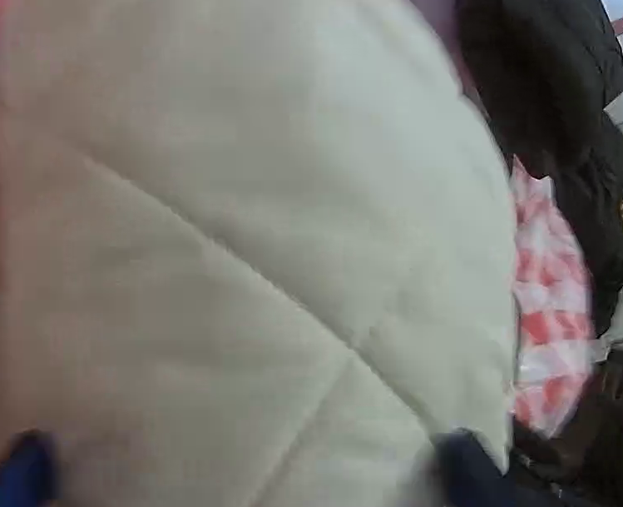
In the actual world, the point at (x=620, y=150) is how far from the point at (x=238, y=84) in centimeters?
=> Roughly 135.7 cm
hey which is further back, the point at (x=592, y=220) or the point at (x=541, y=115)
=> The point at (x=592, y=220)
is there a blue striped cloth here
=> No
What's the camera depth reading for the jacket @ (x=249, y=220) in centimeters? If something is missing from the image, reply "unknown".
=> Roughly 11.5 cm
